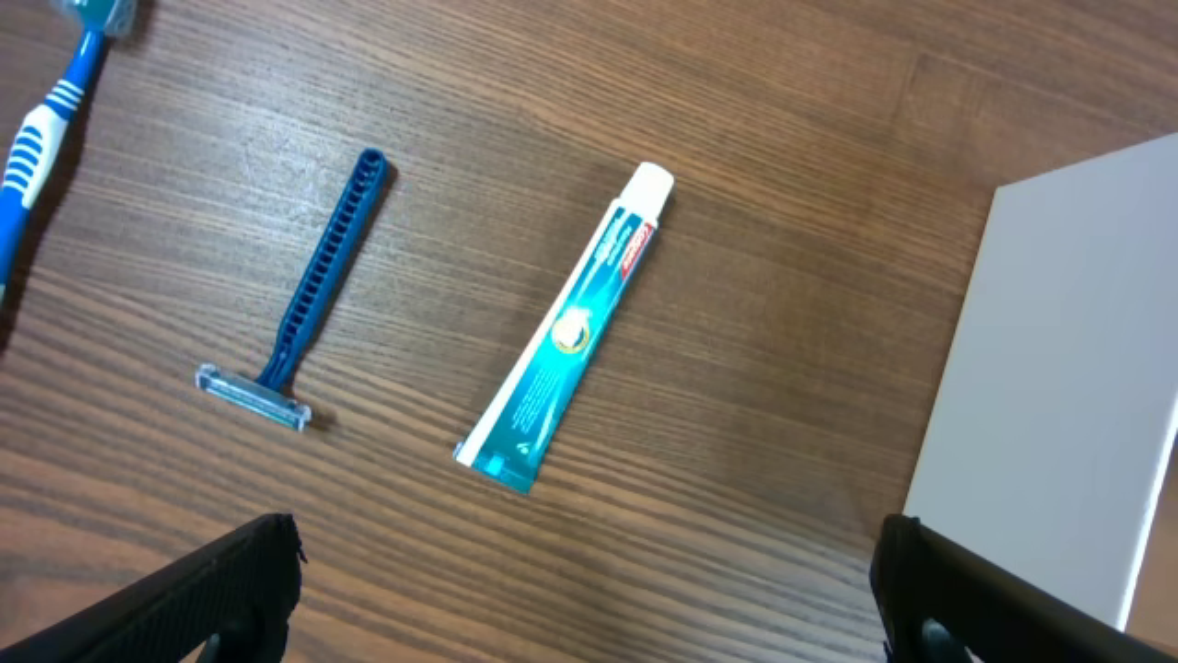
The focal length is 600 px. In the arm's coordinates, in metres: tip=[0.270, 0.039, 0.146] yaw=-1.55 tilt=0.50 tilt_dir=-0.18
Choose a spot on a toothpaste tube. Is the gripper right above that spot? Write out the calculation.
Toothpaste tube: at (505, 444)
Where the gripper would land: (546, 426)
Offset right in the picture ≈ -0.016 m
Offset up in the picture ≈ -0.007 m
Picture right, in the arm's axes = (cos(yaw), sin(yaw)) = (cos(-1.55), sin(-1.55)) = (0.021, -1.000)
Picture up, in the arm's axes = (-sin(yaw), cos(yaw)) = (1.000, 0.021)
Move = offset right × picture right + offset up × picture up = -0.016 × (0.021, -1.000) + (-0.007) × (1.000, 0.021) = (-0.007, 0.016) m
Target = tip + move = (0.270, 0.039) + (-0.007, 0.016) = (0.263, 0.055) m
Length of the move = √((-0.007)² + 0.016²) = 0.017 m
Lined up (within 0.02 m)? 0.017 < 0.02, so yes
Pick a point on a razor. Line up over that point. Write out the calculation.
Razor: at (254, 395)
Where the gripper would land: (546, 426)
Offset right in the picture ≈ -0.111 m
Offset up in the picture ≈ 0.013 m
Picture right, in the arm's axes = (cos(yaw), sin(yaw)) = (cos(-1.55), sin(-1.55)) = (0.021, -1.000)
Picture up, in the arm's axes = (-sin(yaw), cos(yaw)) = (1.000, 0.021)
Move = offset right × picture right + offset up × picture up = -0.111 × (0.021, -1.000) + 0.013 × (1.000, 0.021) = (0.011, 0.111) m
Target = tip + move = (0.270, 0.039) + (0.011, 0.111) = (0.281, 0.150) m
Length of the move = √(0.011² + 0.111²) = 0.112 m
Lined up already (within 0.02 m)? 0.112 ≥ 0.02, so no
